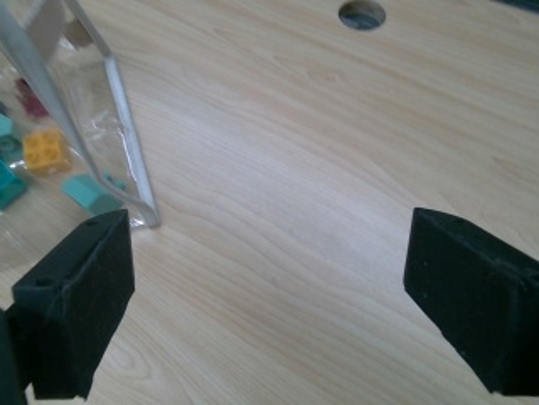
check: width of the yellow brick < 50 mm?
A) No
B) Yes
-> B) Yes
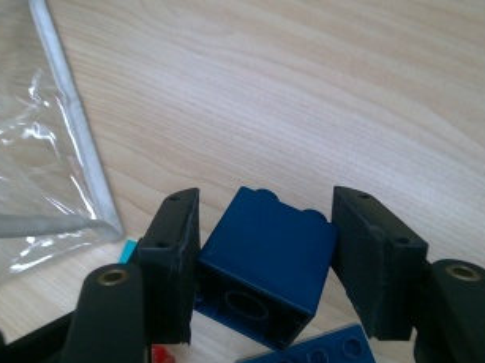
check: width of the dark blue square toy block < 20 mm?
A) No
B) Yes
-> A) No
